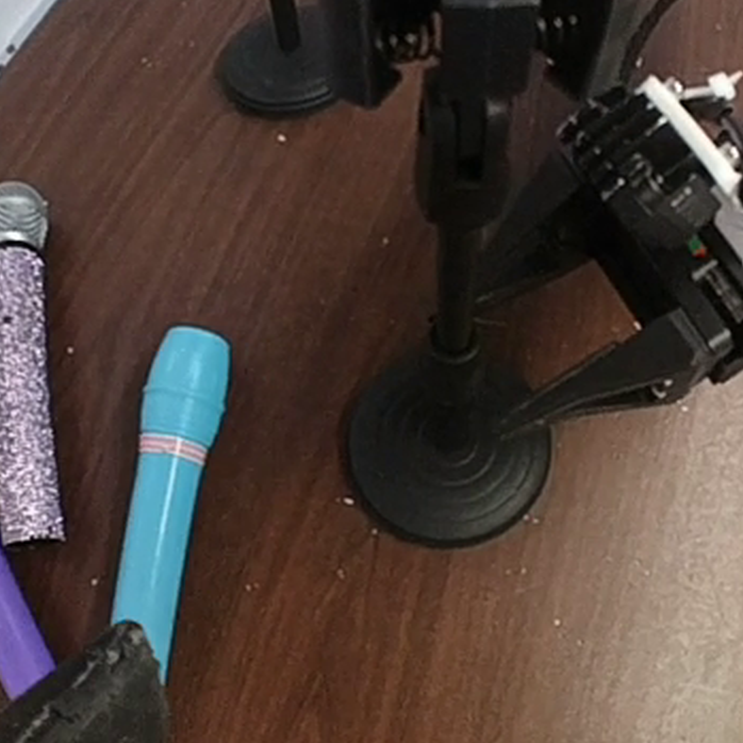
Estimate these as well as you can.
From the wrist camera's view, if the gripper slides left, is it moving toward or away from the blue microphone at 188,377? toward
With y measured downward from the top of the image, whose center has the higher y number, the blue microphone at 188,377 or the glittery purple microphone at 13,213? the blue microphone
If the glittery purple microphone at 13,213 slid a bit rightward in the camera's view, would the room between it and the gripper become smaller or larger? smaller
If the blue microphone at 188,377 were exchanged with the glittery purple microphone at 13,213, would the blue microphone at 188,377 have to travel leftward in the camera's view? yes
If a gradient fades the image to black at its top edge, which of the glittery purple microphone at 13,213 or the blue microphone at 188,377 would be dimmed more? the glittery purple microphone
